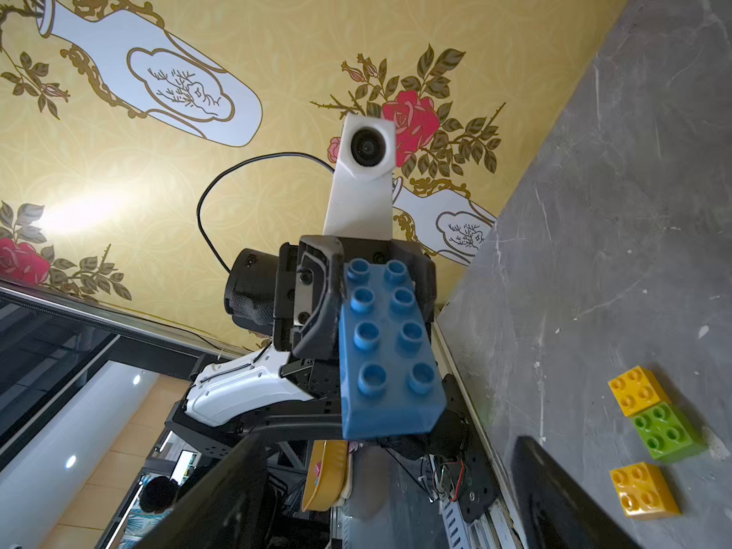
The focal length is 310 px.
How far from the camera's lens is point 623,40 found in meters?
0.436

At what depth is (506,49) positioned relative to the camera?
52.9 cm

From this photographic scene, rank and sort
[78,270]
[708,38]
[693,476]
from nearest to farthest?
[693,476], [708,38], [78,270]

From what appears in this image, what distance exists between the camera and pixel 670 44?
36.4cm

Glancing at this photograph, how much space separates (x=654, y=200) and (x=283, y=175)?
569 mm

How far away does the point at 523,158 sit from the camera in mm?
602

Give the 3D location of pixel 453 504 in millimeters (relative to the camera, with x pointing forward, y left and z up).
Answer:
(426, -124, -301)

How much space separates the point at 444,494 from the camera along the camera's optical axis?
0.448m

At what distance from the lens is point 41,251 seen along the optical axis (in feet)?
2.211

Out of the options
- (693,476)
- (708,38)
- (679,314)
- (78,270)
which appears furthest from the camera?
(78,270)

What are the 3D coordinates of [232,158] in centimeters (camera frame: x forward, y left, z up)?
(60.4, 25.2, 20.6)

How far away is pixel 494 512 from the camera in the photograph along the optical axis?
363mm

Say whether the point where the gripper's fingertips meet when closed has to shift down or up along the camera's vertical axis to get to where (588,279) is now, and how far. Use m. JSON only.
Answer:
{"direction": "up", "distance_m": 0.045}

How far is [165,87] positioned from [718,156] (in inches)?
29.78

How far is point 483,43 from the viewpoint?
524 mm

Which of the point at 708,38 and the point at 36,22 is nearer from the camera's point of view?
the point at 708,38

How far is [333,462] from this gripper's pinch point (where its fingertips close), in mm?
788

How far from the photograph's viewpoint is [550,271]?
41.5cm

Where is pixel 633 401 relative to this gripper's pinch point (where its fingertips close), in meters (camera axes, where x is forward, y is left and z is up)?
(0.160, -0.226, -0.051)

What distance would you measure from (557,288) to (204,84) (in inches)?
25.16

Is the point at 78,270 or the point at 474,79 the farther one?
the point at 78,270

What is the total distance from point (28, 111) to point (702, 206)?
38.18 inches

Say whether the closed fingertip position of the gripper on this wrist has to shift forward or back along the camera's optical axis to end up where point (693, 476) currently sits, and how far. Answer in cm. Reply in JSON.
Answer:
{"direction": "forward", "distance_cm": 12.5}

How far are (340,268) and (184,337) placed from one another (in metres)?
0.728

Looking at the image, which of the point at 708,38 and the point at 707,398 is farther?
the point at 708,38

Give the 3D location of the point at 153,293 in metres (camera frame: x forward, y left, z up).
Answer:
(0.724, 0.479, -0.039)

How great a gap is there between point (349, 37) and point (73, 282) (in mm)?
744
